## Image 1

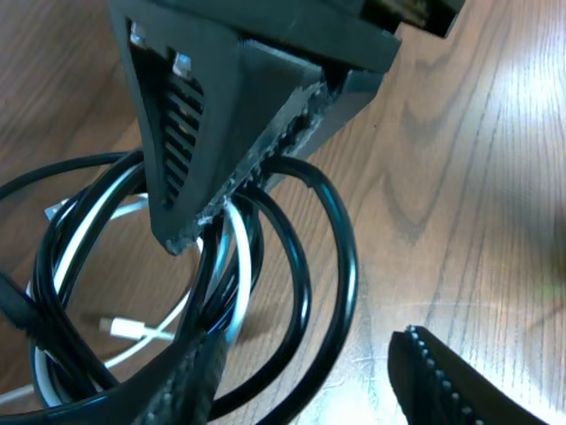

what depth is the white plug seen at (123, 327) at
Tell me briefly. 243 mm, roughly.
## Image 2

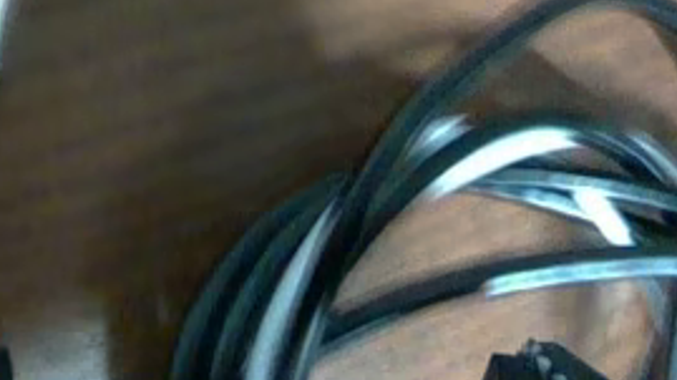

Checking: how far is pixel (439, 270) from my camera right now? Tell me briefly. Roughly 131 mm.
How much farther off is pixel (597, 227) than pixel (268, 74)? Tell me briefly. Roughly 32 mm.
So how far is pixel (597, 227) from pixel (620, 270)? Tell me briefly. Around 14 mm.
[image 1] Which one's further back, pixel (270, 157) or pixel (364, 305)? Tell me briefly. Pixel (364, 305), by depth.
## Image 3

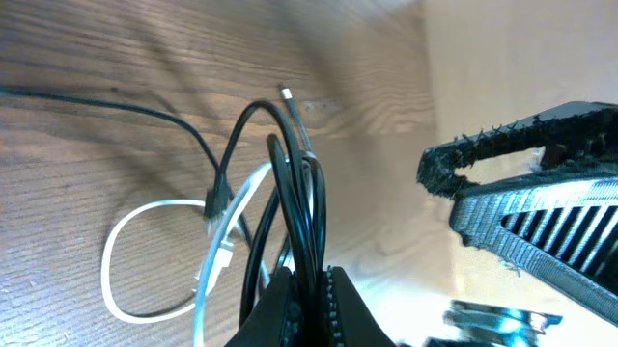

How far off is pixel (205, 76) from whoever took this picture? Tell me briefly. 292 mm or so.
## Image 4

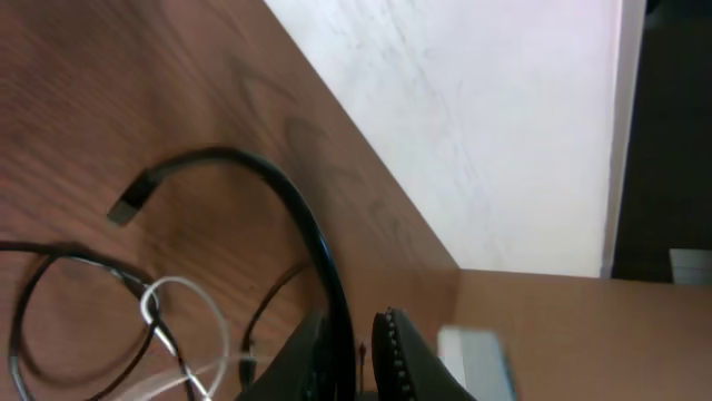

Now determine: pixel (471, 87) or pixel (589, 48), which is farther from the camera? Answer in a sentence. Pixel (471, 87) is the farther one.
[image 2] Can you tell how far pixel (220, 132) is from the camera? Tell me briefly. Depth: 109 mm.
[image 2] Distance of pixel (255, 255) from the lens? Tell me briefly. Approximately 109 mm.
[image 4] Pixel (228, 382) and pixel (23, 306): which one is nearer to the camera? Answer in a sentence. Pixel (23, 306) is closest.
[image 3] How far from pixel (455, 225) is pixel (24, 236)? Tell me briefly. Roughly 236 mm in a straight line.
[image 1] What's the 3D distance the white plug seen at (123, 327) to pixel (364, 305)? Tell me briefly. About 161 mm apart.
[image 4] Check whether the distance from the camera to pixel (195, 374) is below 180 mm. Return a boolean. False
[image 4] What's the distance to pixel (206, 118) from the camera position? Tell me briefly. Roughly 358 mm from the viewpoint.
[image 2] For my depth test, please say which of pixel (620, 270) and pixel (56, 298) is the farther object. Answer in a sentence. Pixel (620, 270) is farther.
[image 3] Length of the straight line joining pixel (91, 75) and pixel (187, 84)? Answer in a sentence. It comes to 75 mm.
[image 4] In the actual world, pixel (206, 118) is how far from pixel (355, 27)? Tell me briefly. Just about 207 mm.
